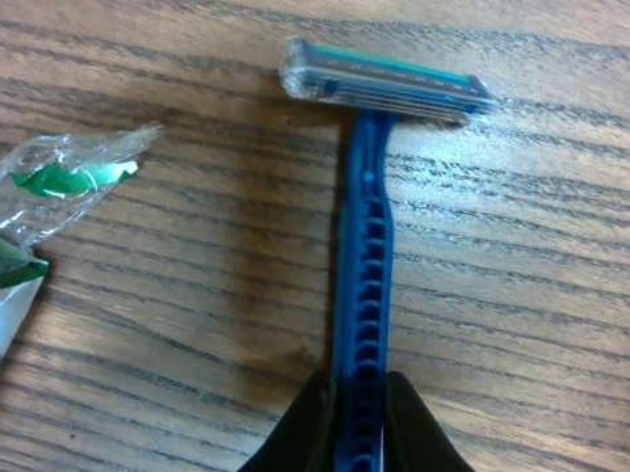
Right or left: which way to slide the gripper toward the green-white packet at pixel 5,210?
left

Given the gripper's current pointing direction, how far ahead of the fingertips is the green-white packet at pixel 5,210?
1.1 cm

